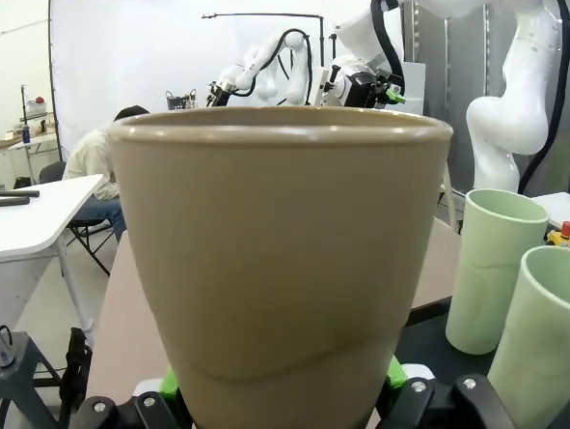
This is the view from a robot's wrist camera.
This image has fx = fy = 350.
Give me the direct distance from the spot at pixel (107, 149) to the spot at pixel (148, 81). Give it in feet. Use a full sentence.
The distance separating the spot at pixel (107, 149) and the spot at pixel (148, 81) is roughly 3.9 ft.
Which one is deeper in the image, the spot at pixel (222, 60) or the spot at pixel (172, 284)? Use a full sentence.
Of the spot at pixel (172, 284) and the spot at pixel (222, 60), the more remote from the camera is the spot at pixel (222, 60).
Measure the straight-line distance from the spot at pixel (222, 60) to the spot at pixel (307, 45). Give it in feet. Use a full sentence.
The distance separating the spot at pixel (222, 60) and the spot at pixel (307, 45) is roughly 4.5 ft.
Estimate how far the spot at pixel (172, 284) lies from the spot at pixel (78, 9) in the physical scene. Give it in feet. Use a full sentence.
From the spot at pixel (78, 9) to the spot at pixel (172, 284) it is 10.8 ft.
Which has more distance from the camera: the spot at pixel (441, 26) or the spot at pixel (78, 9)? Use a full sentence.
Of the spot at pixel (78, 9) and the spot at pixel (441, 26), the more remote from the camera is the spot at pixel (441, 26).
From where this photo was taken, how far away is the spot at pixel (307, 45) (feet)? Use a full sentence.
Measured from the camera, the spot at pixel (307, 45) is 6.1 ft away.
